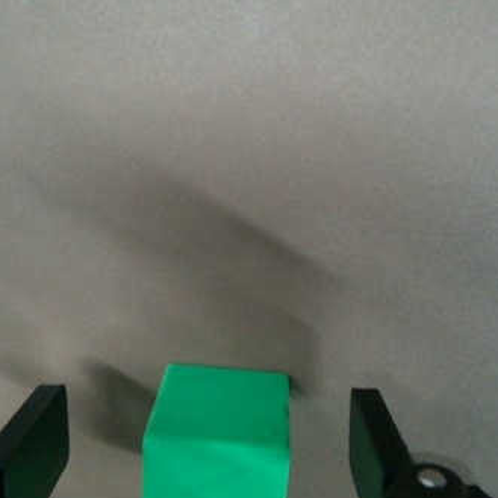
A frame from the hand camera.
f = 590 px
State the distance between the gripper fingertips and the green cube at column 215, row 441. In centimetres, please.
4.0

